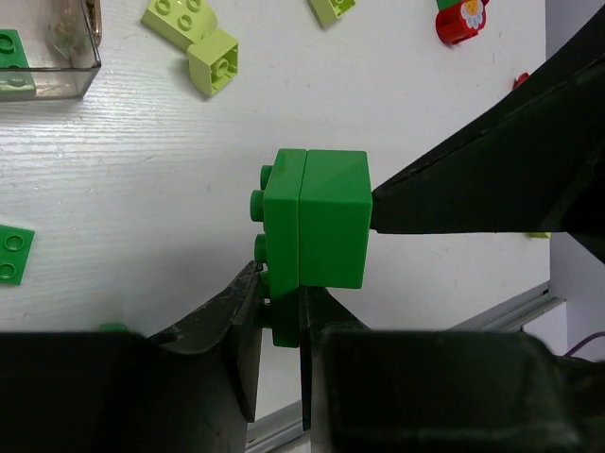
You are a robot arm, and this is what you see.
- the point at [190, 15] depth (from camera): 25 centimeters
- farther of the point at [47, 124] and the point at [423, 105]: The point at [423, 105]
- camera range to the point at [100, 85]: 24 centimeters
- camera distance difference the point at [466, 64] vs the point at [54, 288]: 26 centimeters
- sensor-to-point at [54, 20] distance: 21 centimeters
